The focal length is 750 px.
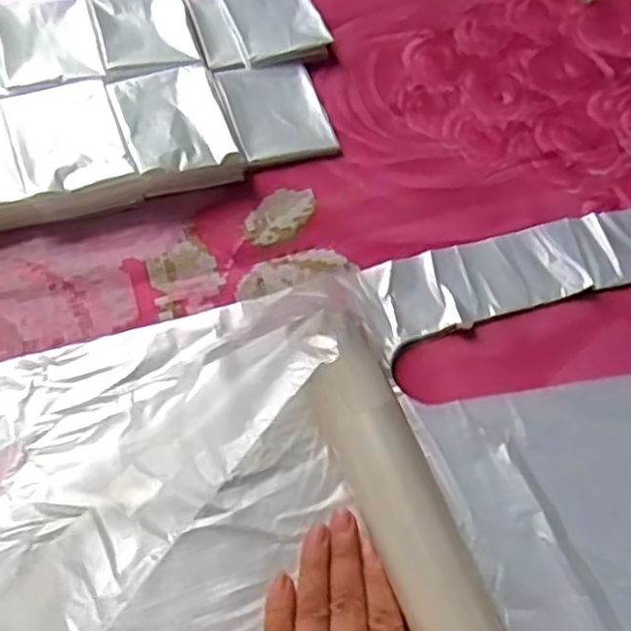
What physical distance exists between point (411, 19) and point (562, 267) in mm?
232

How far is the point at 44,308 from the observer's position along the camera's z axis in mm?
417

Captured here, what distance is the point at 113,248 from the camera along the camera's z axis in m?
0.44

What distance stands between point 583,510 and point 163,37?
387mm

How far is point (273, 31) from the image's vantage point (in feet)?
1.72

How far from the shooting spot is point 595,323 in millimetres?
435

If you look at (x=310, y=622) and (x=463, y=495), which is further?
(x=463, y=495)

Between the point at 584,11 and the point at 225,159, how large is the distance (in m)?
0.31

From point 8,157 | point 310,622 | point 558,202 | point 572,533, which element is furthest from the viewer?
point 558,202

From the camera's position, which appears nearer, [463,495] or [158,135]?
[463,495]

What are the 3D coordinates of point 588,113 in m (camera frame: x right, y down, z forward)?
(0.188, -0.139, 0.516)

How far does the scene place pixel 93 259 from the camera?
434 millimetres

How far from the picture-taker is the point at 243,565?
0.35 m

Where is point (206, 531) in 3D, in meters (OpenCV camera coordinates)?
(-0.053, 0.105, 0.360)

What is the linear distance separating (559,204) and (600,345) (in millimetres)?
101

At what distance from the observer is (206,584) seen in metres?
0.35

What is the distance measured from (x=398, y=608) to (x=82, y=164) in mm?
298

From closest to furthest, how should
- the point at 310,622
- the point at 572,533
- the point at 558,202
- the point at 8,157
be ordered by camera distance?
the point at 310,622
the point at 572,533
the point at 8,157
the point at 558,202

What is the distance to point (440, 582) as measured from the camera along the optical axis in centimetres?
33.1

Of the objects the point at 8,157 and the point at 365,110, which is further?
the point at 365,110

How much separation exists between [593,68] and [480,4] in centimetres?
9.9

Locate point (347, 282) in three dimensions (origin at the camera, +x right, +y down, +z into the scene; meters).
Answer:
(0.019, -0.019, 0.426)

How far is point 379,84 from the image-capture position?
0.52 m
